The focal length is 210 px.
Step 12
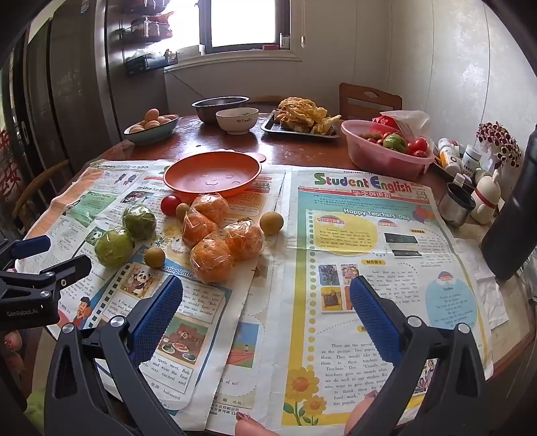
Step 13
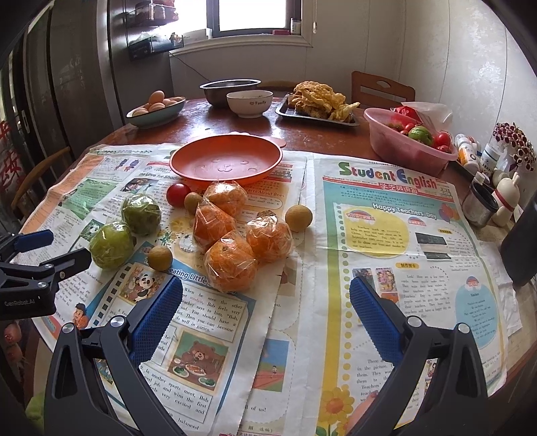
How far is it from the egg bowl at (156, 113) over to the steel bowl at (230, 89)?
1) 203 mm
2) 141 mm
1
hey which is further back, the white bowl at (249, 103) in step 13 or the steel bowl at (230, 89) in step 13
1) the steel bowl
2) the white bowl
1
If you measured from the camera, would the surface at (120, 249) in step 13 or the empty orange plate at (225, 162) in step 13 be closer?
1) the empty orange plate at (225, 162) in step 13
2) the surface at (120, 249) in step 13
2
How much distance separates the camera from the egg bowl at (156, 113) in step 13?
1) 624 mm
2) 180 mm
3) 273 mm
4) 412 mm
4
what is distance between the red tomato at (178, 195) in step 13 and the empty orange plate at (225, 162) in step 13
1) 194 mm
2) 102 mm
2
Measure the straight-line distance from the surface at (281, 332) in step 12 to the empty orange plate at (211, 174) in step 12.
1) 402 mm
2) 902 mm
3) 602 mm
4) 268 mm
4
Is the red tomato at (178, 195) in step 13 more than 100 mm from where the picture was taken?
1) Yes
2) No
1
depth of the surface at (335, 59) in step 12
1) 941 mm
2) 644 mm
1
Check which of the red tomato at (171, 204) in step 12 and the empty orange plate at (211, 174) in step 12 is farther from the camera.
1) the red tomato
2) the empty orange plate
2
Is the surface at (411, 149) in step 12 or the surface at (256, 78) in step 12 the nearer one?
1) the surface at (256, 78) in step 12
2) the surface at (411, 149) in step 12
2
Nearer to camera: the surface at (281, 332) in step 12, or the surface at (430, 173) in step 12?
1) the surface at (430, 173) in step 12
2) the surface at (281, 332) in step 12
2
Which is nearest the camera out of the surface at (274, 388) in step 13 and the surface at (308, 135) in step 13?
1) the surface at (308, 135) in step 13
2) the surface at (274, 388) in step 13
2
